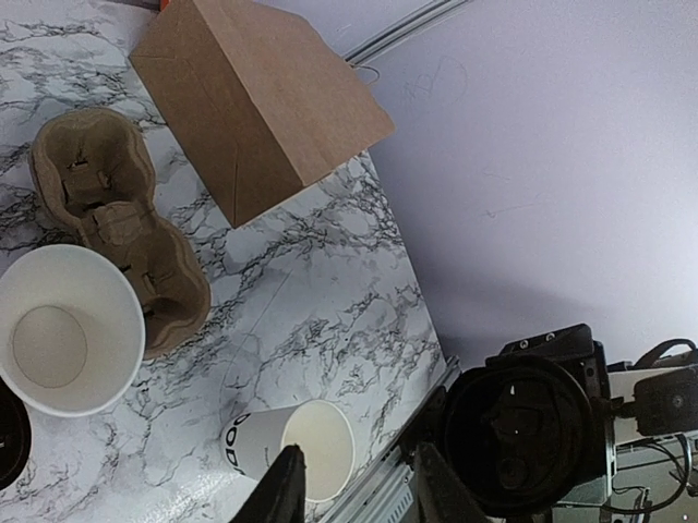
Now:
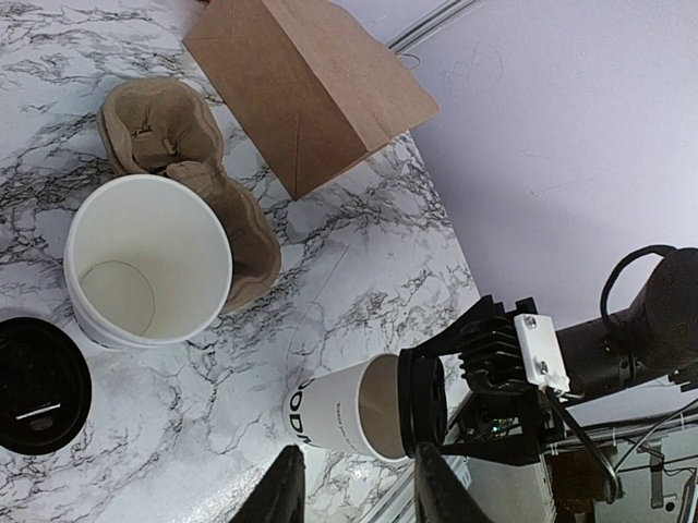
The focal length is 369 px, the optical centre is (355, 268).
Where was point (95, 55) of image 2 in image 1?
[36, 76]
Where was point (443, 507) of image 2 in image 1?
on the gripper
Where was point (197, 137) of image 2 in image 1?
[130, 172]
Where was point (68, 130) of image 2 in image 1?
[4, 162]
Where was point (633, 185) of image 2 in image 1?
[592, 211]
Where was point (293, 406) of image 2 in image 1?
[229, 442]
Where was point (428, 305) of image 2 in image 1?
[371, 329]
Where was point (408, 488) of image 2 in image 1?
[345, 511]
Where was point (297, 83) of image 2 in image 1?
[236, 111]
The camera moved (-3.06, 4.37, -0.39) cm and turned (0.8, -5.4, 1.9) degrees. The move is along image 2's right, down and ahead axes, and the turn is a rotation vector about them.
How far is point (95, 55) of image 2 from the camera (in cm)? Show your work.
In image 1: (36, 76)
Lens distortion: too large to triangulate
Estimated depth ≈ 27.3 cm
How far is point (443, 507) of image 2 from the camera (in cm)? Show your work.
In image 1: it moves with the camera, so can't triangulate
Estimated depth ≈ 6.2 cm
